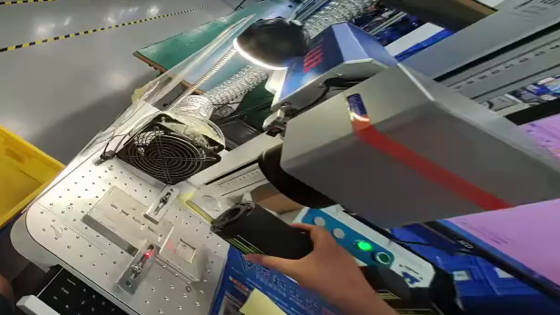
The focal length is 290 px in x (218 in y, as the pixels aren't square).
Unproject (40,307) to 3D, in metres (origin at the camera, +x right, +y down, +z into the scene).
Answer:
(-0.271, 0.281, 0.310)

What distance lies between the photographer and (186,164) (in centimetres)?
58.4

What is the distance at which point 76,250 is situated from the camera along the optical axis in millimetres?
372

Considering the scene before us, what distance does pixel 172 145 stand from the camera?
1.817ft

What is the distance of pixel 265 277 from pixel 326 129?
0.47 metres

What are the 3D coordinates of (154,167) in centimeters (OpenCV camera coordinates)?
(-20.7, 3.1, 59.5)

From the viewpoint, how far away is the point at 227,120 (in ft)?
3.94

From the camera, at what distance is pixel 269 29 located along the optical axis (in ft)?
1.49

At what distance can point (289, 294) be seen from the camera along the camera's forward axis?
69.5 centimetres

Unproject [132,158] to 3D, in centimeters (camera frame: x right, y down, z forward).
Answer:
(-24.8, 0.6, 57.5)

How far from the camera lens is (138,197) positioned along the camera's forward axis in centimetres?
53.5

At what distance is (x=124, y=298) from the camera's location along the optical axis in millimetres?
395

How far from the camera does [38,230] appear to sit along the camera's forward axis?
0.34 metres

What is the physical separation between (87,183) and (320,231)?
35.7 cm
